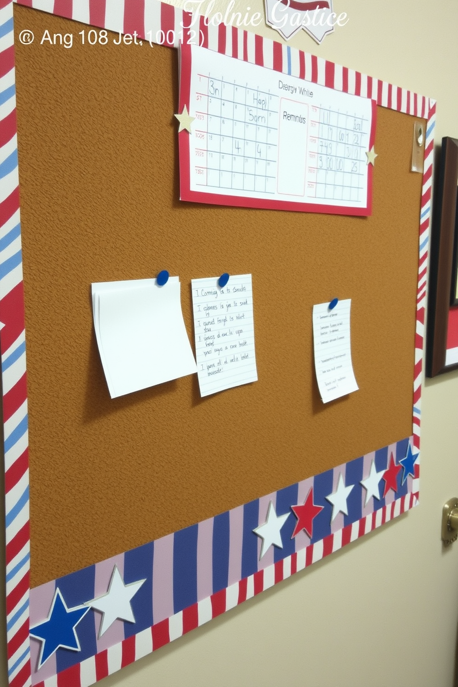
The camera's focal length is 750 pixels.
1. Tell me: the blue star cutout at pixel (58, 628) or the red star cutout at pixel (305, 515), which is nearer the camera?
the blue star cutout
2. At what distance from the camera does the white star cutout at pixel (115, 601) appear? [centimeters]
91.9 cm
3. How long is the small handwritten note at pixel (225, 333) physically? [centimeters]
15.0 cm
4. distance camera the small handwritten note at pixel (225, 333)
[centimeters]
99.3 cm
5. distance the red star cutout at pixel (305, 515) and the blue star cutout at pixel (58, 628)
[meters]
0.419 m
